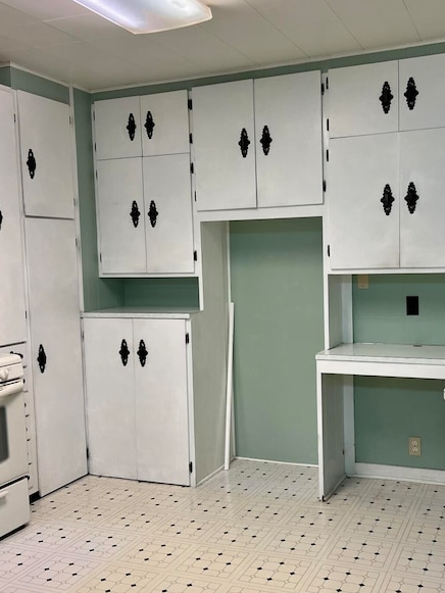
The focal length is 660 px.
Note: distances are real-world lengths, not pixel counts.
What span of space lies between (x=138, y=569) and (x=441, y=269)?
2291mm

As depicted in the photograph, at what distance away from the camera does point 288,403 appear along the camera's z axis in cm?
466

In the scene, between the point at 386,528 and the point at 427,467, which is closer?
the point at 386,528

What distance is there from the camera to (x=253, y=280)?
15.5ft

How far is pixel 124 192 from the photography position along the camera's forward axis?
464 cm

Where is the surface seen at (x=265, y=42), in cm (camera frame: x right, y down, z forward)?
(24, -142, 368)

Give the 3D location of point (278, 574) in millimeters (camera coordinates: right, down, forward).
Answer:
(262, 1305, 3078)

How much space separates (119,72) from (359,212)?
1.78 meters

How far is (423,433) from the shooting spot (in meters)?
4.17

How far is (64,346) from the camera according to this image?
4.43 meters

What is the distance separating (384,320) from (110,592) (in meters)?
2.31

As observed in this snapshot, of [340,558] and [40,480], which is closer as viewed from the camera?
[340,558]

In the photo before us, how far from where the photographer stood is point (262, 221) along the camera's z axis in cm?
466

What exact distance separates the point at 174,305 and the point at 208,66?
5.54 ft

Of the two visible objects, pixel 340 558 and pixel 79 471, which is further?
pixel 79 471

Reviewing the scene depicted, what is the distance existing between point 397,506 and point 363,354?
912 mm

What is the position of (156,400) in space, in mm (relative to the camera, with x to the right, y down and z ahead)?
(-435, 691, 4396)

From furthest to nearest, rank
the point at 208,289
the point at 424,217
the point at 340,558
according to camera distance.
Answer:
1. the point at 208,289
2. the point at 424,217
3. the point at 340,558

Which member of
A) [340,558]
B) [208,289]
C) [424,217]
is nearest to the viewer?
[340,558]

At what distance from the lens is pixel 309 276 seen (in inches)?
178

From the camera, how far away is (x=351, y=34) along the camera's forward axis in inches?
141

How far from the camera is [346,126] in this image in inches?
155

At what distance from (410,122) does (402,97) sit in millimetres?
159
